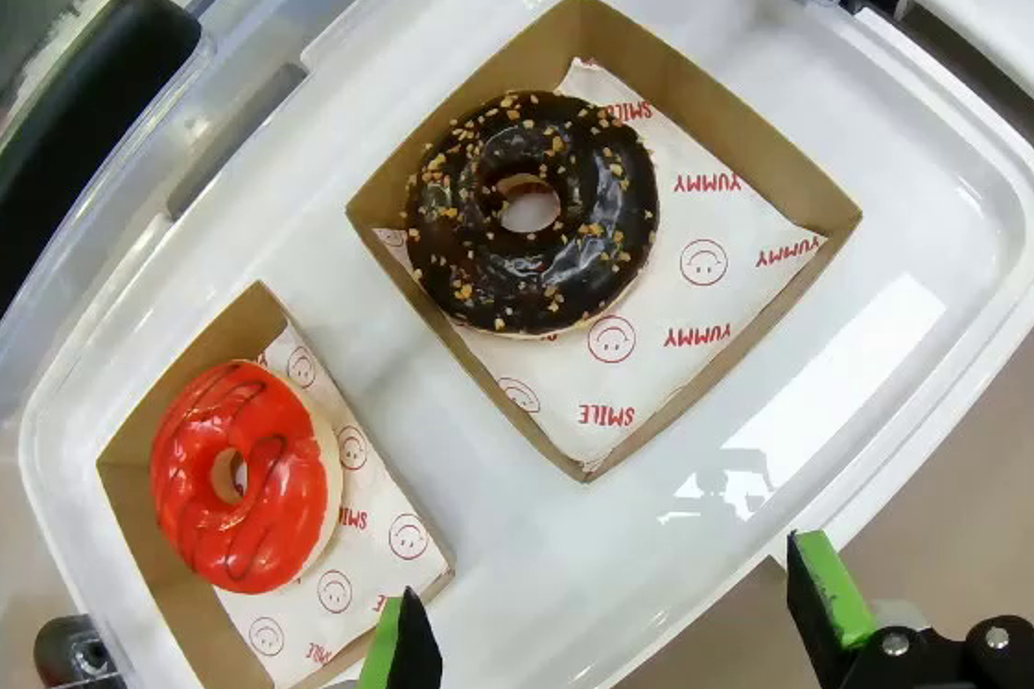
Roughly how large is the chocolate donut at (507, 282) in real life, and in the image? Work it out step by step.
True span: about 9.0 cm
Edges: (404, 213), (657, 213)
Span in pixels = 657 - 404 = 253 px
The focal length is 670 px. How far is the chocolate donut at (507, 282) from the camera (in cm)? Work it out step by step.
Depth = focal length * true span / span in pixels = 670 * 9.0 / 253 = 23.8 cm
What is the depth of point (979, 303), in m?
0.211
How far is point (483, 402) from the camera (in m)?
0.253
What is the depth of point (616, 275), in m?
0.225
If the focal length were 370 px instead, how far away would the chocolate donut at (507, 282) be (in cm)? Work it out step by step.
Depth = focal length * true span / span in pixels = 370 * 9.0 / 253 = 13.2 cm
